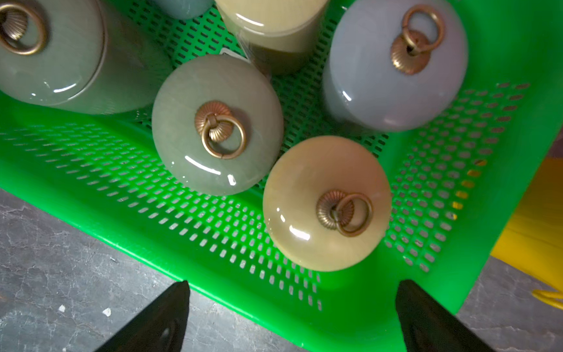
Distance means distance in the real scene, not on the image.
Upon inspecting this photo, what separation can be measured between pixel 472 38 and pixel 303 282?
0.701 ft

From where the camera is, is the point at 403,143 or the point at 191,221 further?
the point at 403,143

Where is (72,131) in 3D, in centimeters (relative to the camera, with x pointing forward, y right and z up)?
(18.4, -17.0, 3.4)

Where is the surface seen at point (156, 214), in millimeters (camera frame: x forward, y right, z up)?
(149, -83, -24)

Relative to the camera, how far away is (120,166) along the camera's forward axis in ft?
0.57

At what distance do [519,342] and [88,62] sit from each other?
0.45 metres

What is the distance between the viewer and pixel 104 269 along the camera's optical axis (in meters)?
0.24

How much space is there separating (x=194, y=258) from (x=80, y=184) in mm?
84

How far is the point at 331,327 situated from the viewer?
5.47 inches

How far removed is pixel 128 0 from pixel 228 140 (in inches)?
7.90

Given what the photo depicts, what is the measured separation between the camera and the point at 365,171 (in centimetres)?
12.6

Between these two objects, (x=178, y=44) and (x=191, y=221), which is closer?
(x=191, y=221)

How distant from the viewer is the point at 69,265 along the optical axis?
242mm

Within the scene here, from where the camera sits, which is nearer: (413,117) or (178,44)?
(413,117)

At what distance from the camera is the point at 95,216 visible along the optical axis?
0.429 feet

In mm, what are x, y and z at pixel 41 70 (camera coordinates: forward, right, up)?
(128, -137, 56)

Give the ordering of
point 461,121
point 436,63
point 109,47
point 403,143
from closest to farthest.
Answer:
point 436,63
point 109,47
point 461,121
point 403,143

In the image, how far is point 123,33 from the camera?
0.15 m

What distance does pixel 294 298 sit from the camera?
0.473ft

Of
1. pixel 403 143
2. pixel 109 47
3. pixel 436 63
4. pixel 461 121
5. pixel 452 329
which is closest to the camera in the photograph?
pixel 452 329

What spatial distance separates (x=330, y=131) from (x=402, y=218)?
98 millimetres

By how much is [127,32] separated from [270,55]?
0.10m

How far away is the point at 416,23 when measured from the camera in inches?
4.46
